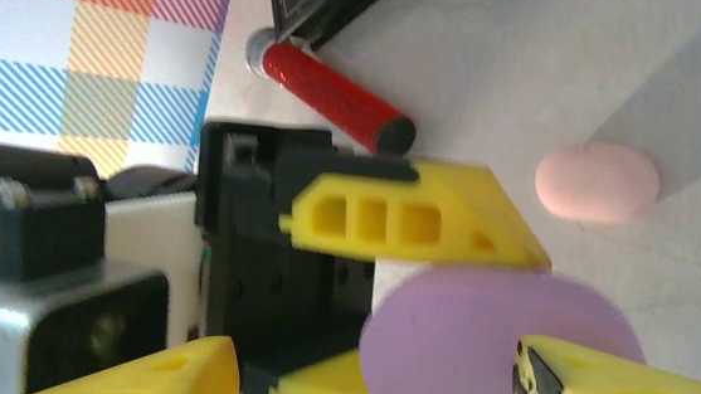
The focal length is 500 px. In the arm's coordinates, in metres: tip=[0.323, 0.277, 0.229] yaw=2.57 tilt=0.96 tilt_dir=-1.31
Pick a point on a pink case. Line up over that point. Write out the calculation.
Pink case: at (597, 183)
Going straight down, the gripper lands at: (432, 348)
Gap right in the picture ≈ -0.032 m (as if seen from straight overhead; perspective puts the point's pixel right of the landing spot)
Gap up in the picture ≈ 0.050 m
Picture right, in the arm's axes = (cos(yaw), sin(yaw)) = (cos(2.57), sin(2.57)) = (-0.841, 0.541)
Picture up, in the arm's axes = (-sin(yaw), cos(yaw)) = (-0.541, -0.841)
Move = gap right · picture right + gap up · picture up = -0.032 · (-0.841, 0.541) + 0.050 · (-0.541, -0.841) = (0.000, -0.059) m
New position = tip + move = (0.323, 0.277) + (0.000, -0.059) = (0.323, 0.218) m
Distance to move = √(0.000² + (-0.059)²) = 0.059 m
Already lined up (within 0.02 m)? 0.059 ≥ 0.02, so no
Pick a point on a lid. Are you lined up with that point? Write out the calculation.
Lid: at (500, 355)
Going straight down, the gripper lands at: (432, 348)
Gap right in the picture ≈ 0.012 m
Gap up in the picture ≈ 0.000 m
Picture right, in the arm's axes = (cos(yaw), sin(yaw)) = (cos(2.57), sin(2.57)) = (-0.841, 0.541)
Picture up, in the arm's axes = (-sin(yaw), cos(yaw)) = (-0.541, -0.841)
Move = gap right · picture right + gap up · picture up = 0.012 · (-0.841, 0.541) + 0.000 · (-0.541, -0.841) = (-0.010, 0.006) m
New position = tip + move = (0.323, 0.277) + (-0.010, 0.006) = (0.313, 0.283) m
Distance to move = √((-0.010)² + 0.006²) = 0.012 m
Lined up (within 0.02 m)? 0.012 < 0.02, so yes
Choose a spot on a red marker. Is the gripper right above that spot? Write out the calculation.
Red marker: at (335, 101)
Going straight down, the gripper lands at: (432, 348)
Gap right in the picture ≈ -0.234 m
Gap up in the picture ≈ 0.135 m
Picture right, in the arm's axes = (cos(yaw), sin(yaw)) = (cos(2.57), sin(2.57)) = (-0.841, 0.541)
Picture up, in the arm's axes = (-sin(yaw), cos(yaw)) = (-0.541, -0.841)
Move = gap right · picture right + gap up · picture up = -0.234 · (-0.841, 0.541) + 0.135 · (-0.541, -0.841) = (0.124, -0.240) m
New position = tip + move = (0.323, 0.277) + (0.124, -0.240) = (0.447, 0.037) m
Distance to move = √(0.124² + (-0.240)²) = 0.270 m
Lined up (within 0.02 m)? 0.270 ≥ 0.02, so no
